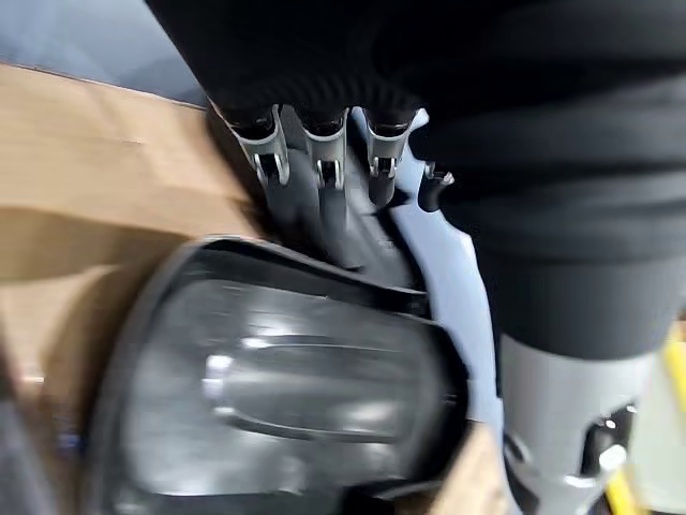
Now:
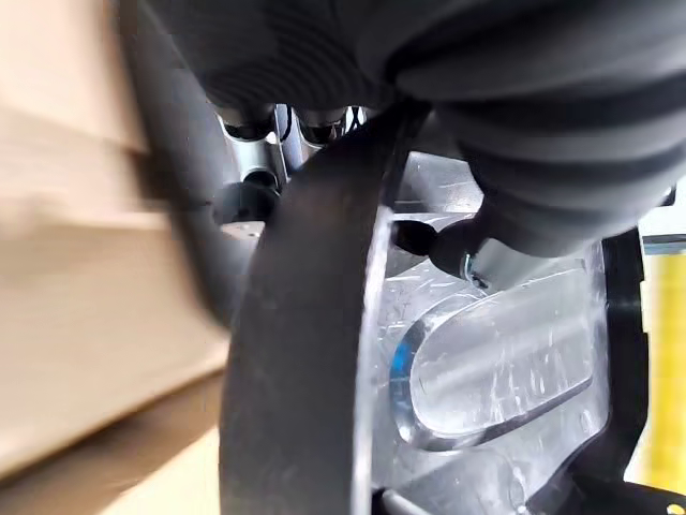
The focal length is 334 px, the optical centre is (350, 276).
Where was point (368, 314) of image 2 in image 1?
moved
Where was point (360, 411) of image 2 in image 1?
moved
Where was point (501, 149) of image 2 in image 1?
on the gripper
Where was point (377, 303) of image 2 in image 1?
moved
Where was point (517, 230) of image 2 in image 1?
on the gripper
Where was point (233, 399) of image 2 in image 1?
on the gripper
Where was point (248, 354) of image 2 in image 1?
on the gripper
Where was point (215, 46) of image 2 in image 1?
on the gripper
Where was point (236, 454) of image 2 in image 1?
on the gripper
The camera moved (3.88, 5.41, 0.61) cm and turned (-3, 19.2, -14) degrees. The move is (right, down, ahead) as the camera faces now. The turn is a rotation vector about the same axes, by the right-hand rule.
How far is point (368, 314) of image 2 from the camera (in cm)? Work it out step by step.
Same point in image 1: it moved, so can't triangulate
Depth by eye ≈ 6.1 cm
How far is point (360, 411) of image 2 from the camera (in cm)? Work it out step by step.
Same point in image 1: it moved, so can't triangulate
Depth by eye ≈ 5.8 cm
